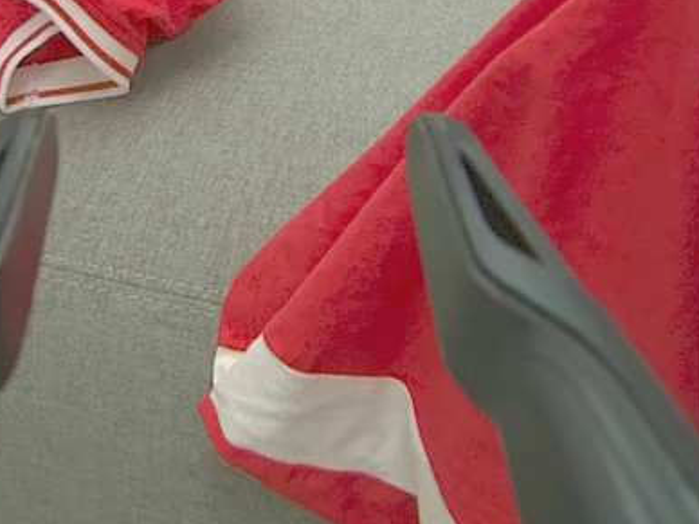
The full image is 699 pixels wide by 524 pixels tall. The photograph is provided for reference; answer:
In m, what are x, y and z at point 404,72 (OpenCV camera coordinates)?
(0.027, -0.089, 0.419)

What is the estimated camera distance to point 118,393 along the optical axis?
1.163 ft

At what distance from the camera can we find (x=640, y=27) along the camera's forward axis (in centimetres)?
19.9

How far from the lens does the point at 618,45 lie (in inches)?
7.92

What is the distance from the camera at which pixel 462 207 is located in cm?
9.2

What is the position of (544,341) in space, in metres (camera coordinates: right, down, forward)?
(0.016, 0.006, 0.079)

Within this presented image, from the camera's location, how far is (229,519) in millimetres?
371

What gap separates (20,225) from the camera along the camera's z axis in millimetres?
86

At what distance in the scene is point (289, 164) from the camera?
14.74 inches

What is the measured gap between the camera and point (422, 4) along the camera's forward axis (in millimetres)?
465

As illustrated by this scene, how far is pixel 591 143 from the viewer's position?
0.210 m

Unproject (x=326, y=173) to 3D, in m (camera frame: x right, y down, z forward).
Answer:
(-0.009, -0.037, 0.372)
